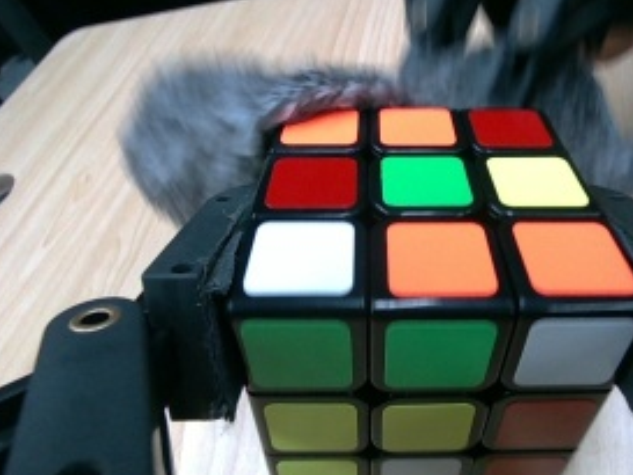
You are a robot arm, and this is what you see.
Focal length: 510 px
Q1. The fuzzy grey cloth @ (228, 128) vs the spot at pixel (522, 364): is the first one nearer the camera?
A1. No

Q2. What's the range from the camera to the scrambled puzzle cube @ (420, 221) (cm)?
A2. 8.0 cm

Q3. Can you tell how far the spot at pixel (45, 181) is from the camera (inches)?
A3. 16.5 in

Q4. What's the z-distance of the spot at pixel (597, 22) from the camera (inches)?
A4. 4.5 in

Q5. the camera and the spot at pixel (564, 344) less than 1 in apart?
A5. No

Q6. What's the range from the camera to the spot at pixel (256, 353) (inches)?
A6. 3.0 in

